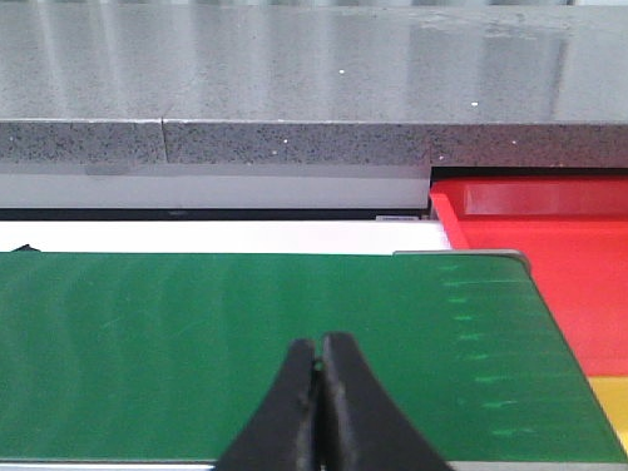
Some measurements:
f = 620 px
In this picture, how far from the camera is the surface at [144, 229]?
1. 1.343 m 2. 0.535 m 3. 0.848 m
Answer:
2
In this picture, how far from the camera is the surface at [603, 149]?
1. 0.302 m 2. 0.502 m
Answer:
2
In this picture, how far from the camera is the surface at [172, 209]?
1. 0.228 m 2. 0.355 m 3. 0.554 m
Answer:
3
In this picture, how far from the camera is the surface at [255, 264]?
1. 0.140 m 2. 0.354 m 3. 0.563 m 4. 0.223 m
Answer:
2
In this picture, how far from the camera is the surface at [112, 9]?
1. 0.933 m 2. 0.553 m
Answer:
1
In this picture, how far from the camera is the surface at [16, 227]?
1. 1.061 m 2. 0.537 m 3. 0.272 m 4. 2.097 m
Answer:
2
